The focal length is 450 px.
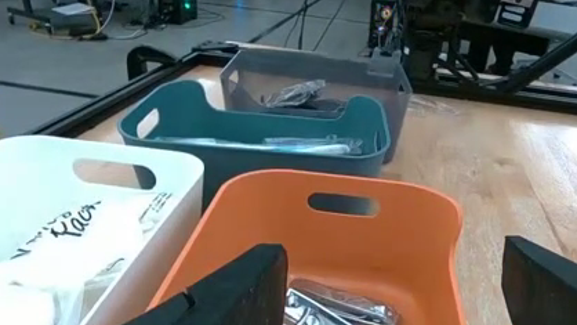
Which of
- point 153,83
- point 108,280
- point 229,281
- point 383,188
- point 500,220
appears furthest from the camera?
point 153,83

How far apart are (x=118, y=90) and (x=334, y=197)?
0.424 meters

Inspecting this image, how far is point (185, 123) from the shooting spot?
1.482 ft

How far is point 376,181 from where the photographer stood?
0.279 meters

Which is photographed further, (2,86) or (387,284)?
(2,86)

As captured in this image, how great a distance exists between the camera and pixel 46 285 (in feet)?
0.773

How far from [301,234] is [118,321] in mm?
129

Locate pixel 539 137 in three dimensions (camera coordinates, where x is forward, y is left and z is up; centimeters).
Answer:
(56.6, -34.0, 3.4)

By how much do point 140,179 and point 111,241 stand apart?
8.2 cm

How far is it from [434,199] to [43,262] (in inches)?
8.57

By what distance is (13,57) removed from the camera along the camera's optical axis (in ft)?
11.725

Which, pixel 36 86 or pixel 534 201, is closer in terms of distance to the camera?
pixel 534 201

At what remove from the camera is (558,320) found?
7.4 cm

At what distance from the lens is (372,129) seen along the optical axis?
389 mm

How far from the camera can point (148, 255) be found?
236mm

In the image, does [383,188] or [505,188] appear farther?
[505,188]

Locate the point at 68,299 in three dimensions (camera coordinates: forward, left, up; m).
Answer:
(0.225, 0.103, -0.065)

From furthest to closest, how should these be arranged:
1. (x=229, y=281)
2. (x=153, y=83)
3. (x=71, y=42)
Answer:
(x=71, y=42)
(x=153, y=83)
(x=229, y=281)

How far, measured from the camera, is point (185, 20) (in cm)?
411.9

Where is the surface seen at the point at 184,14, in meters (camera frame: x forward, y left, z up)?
(4.105, 0.893, 1.293)

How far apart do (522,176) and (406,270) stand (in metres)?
0.256

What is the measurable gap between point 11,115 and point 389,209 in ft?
9.599

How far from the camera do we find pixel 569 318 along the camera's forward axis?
7.1cm
